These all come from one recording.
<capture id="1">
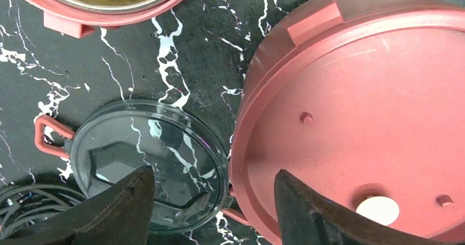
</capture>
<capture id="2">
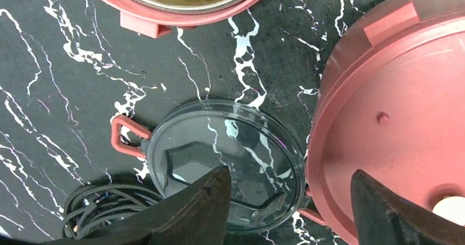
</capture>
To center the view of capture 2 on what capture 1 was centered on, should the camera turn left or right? right
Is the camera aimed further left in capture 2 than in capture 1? yes
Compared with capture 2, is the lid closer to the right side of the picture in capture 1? no
